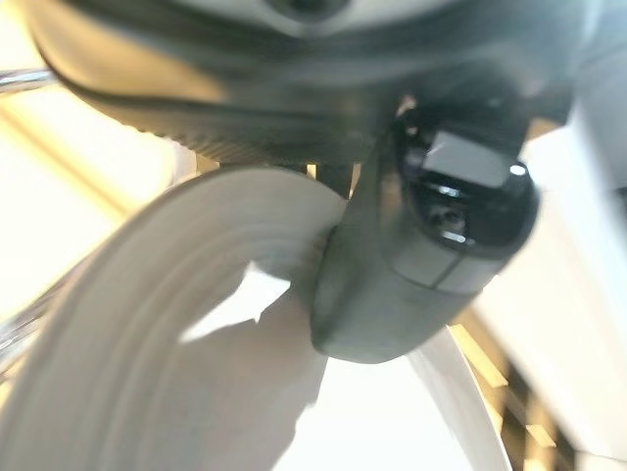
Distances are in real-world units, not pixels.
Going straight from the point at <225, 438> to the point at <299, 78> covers 9.2 cm.
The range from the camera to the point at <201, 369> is 7.7 cm.
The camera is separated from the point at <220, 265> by 8.1 cm.
